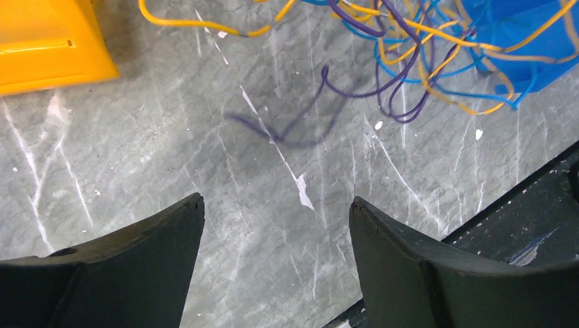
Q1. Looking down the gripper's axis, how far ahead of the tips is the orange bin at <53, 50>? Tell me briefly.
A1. Roughly 5.8cm ahead of the tips.

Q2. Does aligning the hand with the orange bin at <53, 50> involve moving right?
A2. No

